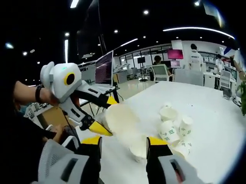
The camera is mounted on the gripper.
Which is nearer in depth, the surface at (151, 128) or the surface at (158, 161)? Closer: the surface at (158, 161)
Can you tell how far the surface at (107, 132) is from the camera, in inches? Approximately 5.9 in.
Distance from camera to the surface at (117, 158): does it exceed 20 in? No
Tell me the distance from the camera to the surface at (183, 60). (Unit: inches) About 121.5 in from the camera.
Between the surface at (138, 100) and the surface at (176, 66), which is nearer the lens? The surface at (138, 100) is closer.
